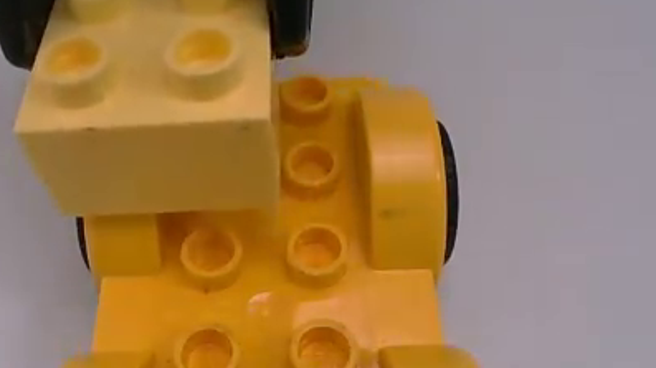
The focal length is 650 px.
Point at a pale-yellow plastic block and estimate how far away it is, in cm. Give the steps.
Position in the image: (146, 114)
Edges: (23, 96), (270, 77)
Apparent span = sqrt((270 - 23)**2 + (96 - 77)**2) = 248 px
Actual span ~ 3.1 cm
Distance from the camera = focal length * actual span / apparent span = 650 * 3.1 / 248 = 8.1 cm
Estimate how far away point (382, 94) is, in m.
0.106
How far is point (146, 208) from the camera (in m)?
0.087
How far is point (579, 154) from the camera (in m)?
0.135
